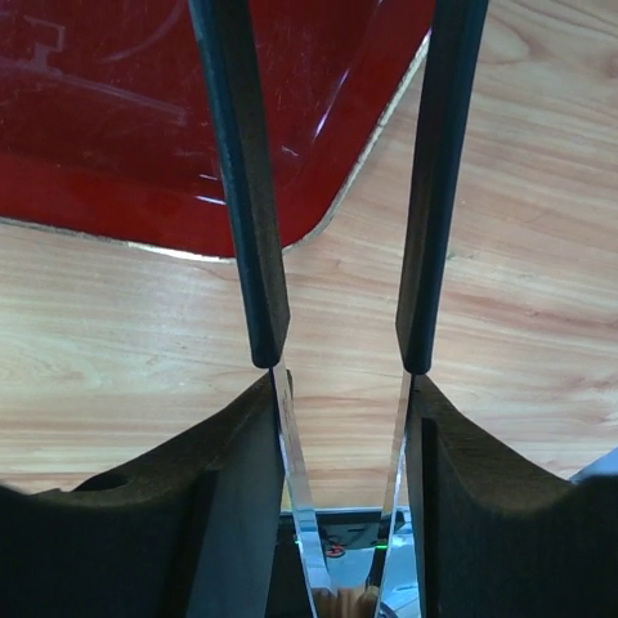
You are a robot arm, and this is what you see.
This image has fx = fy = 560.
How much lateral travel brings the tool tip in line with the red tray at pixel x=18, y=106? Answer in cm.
8.5 centimeters to the left
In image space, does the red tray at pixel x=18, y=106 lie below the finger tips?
no
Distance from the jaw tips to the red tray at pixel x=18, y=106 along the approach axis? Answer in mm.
around 50 millimeters
